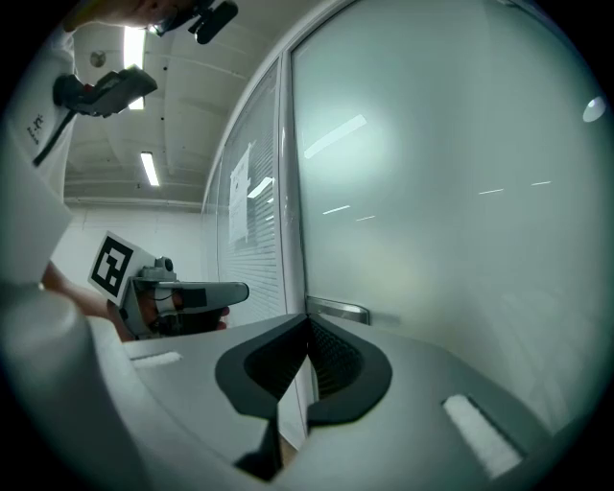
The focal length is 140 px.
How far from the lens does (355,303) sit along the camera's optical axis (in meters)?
0.27

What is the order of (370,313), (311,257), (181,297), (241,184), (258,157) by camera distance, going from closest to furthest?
(181,297)
(370,313)
(311,257)
(258,157)
(241,184)

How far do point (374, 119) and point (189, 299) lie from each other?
41.8cm

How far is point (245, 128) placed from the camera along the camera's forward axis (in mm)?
789

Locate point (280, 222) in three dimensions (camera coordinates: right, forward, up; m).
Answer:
(-0.079, 0.394, 0.054)

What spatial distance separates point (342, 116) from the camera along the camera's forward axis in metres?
0.28

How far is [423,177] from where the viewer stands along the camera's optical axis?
178mm

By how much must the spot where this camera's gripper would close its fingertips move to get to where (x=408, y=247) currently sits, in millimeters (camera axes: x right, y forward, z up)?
(162, 93, 44)

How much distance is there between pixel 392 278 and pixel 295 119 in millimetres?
545

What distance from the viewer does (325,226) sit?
32.4 centimetres

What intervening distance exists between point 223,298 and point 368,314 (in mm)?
244

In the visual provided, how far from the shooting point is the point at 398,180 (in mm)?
207

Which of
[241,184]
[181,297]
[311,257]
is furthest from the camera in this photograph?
[241,184]

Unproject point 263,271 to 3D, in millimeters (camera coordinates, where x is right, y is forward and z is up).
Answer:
(-169, 514, -109)

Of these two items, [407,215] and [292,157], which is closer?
[407,215]

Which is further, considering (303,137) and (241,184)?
(241,184)

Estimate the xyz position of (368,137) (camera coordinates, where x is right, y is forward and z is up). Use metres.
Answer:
(0.119, 0.238, 0.209)

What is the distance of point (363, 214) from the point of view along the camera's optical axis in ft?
0.84

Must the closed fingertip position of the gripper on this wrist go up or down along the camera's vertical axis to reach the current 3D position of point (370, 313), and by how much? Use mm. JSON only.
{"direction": "down", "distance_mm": 79}

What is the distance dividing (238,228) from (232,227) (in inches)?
4.97

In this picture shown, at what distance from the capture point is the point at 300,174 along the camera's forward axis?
0.39m

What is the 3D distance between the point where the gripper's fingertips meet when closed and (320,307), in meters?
0.24

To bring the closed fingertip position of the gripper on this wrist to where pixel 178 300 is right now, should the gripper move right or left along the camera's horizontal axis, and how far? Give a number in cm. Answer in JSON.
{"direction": "left", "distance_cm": 13.1}

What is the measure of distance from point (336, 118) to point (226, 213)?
0.95 m

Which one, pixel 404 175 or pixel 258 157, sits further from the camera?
pixel 258 157

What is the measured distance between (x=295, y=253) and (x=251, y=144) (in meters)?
0.67

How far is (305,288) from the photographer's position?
1.225 ft
